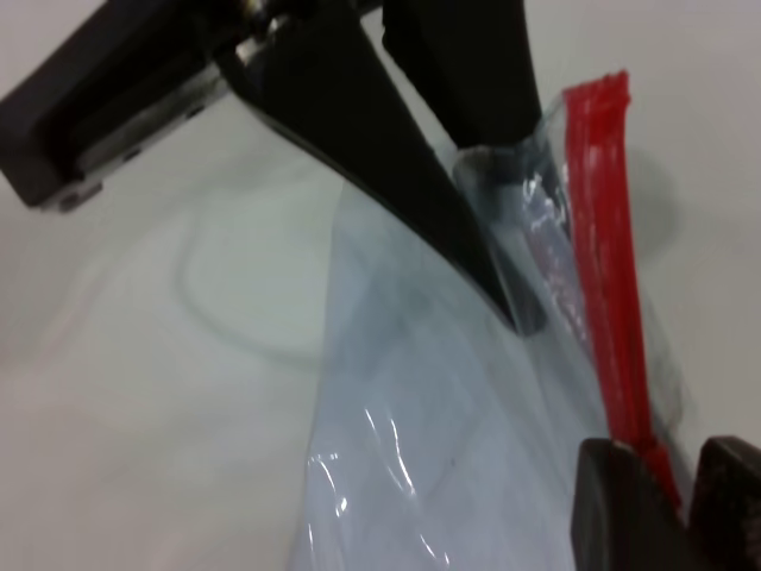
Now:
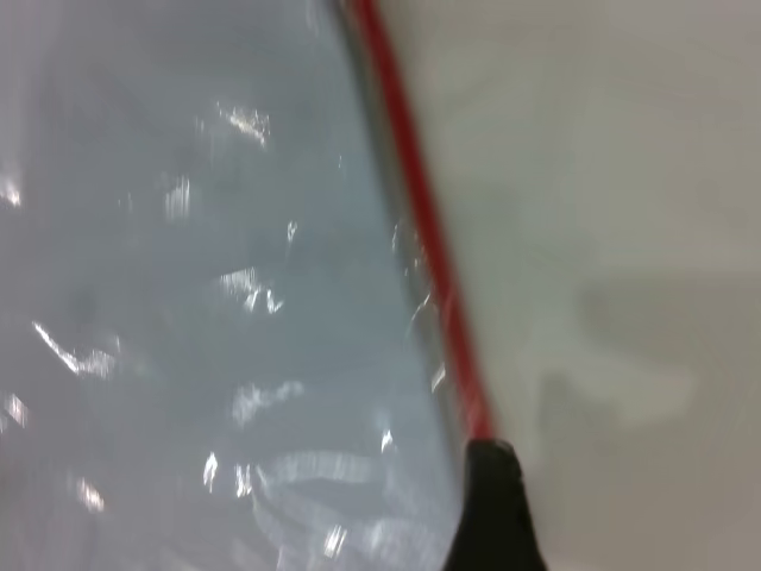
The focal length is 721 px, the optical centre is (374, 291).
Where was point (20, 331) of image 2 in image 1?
[368, 463]
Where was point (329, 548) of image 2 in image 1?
out of view
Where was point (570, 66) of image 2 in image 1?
out of view
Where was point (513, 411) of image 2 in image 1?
out of view
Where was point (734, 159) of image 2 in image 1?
out of view
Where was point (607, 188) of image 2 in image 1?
out of view
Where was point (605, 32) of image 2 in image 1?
out of view
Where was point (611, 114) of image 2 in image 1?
out of view
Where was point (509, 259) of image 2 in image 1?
out of view
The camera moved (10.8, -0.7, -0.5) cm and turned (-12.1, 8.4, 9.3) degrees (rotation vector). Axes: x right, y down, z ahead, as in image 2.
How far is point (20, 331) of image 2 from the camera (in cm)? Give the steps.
In image 1: (368, 463)
Lens distortion: small
With the camera's turn undone = (368, 463) rotated by (12.1, -8.4, -9.3) degrees = (278, 316)
Shift in x = 278 - 20 = 258 px
Pixels from centre = 278 - 374 = -96 px
Depth = (focal length * move right - pixels from centre * move ahead) / shift = (721 * 10.8 - (-96) * (-0.5)) / 258 = (7786.8 - 48) / 258 = 7738.8 / 258 = 30.0 cm
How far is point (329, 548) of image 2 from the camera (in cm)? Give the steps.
In image 1: out of view, so can't triangulate
Depth by eye ~ 27.8 cm
